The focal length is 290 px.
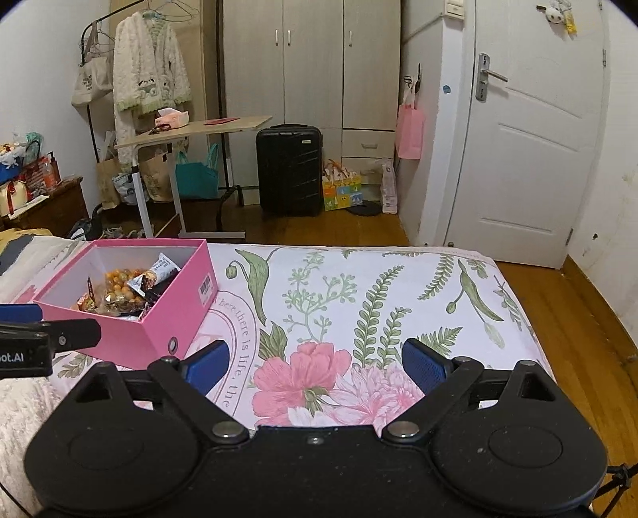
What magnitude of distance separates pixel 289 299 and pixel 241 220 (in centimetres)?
136.2

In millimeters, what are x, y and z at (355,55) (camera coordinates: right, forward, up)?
(247, 1394, 1311)

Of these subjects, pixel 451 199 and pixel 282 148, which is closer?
pixel 451 199

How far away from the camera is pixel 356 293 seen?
0.51m

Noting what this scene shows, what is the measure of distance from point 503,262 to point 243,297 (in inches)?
59.28

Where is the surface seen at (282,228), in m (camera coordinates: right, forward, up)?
(-0.178, 1.671, 0.273)

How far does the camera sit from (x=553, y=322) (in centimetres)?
105.1

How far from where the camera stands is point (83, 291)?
47.2cm

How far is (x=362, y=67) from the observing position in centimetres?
144.0

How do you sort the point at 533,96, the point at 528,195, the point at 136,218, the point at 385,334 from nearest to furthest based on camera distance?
the point at 385,334
the point at 533,96
the point at 528,195
the point at 136,218

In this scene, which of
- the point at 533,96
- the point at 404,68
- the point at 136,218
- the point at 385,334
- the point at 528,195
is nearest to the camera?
the point at 385,334

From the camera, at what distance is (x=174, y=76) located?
52.30 inches

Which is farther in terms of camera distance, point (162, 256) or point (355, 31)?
point (355, 31)

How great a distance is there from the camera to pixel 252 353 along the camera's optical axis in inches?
16.00

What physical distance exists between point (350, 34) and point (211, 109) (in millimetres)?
998

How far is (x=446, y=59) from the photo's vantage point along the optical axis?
90.4 centimetres

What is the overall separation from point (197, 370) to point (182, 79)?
1.92 meters

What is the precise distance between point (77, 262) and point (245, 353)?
395 mm

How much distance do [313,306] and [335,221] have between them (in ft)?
4.35

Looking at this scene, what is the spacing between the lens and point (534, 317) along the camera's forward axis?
108.3cm

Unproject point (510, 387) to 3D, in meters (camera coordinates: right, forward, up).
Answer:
(0.056, 0.067, -0.032)

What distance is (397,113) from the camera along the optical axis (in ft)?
5.24

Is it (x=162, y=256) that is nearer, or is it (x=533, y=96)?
(x=162, y=256)
